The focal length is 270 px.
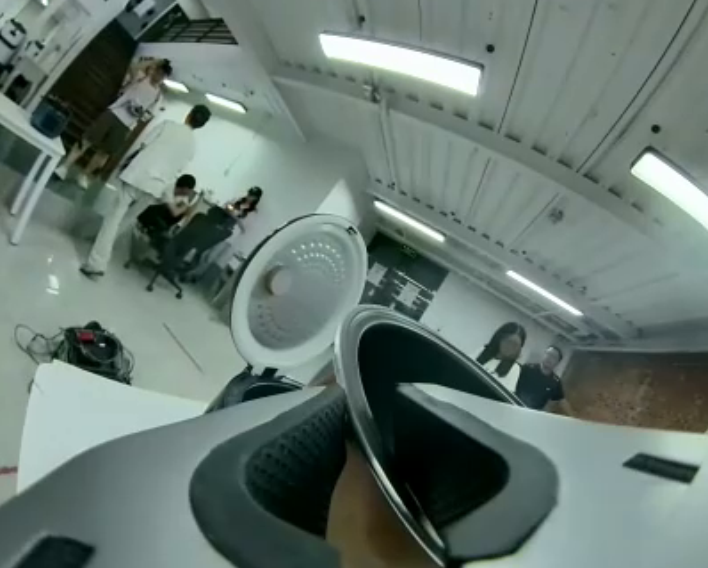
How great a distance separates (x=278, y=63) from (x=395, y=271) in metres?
3.792

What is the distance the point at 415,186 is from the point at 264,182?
7.190ft

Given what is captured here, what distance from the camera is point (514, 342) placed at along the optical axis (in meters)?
1.719

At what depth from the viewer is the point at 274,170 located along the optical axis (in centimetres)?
366.1

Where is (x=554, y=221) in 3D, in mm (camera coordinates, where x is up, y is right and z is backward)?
(616, 2103, -2359)

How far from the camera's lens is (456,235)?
12.200ft

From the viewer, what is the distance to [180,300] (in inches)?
101.46

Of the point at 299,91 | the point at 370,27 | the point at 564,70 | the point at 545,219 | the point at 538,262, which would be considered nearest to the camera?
the point at 564,70

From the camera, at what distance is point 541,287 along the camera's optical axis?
315.9 cm

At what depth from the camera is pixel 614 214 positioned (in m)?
1.523

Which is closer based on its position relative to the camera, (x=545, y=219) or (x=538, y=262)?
(x=545, y=219)

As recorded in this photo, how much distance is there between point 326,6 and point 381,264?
404.4 cm

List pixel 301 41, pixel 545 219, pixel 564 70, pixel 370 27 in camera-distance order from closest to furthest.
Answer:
pixel 564 70 < pixel 370 27 < pixel 301 41 < pixel 545 219

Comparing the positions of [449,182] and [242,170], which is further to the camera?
[242,170]

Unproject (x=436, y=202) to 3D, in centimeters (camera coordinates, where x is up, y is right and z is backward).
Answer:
(116.2, 118.3, -361.1)

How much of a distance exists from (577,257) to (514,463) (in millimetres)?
3632

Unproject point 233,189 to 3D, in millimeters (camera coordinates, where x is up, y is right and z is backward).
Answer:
(1392, -1829, -3729)

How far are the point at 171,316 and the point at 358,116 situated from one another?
285.7 centimetres

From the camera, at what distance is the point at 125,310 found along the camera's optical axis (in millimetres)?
1743

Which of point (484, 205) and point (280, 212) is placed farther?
point (280, 212)

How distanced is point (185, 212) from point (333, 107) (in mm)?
2087

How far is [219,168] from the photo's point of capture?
12.569ft

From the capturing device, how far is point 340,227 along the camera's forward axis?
16.30 inches
